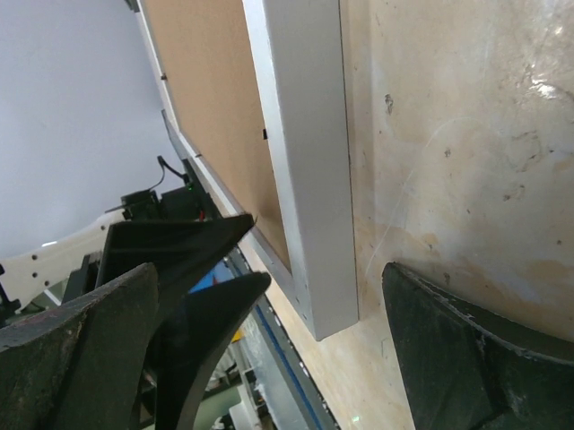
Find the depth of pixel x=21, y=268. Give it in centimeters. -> About 45.8 cm
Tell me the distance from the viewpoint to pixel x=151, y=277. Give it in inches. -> About 5.4 in
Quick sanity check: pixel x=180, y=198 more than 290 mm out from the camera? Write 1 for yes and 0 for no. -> 1
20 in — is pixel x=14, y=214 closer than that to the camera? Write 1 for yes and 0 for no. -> 0
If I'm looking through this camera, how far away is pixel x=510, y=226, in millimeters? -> About 91 mm
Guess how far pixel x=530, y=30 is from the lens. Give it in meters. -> About 0.071 m
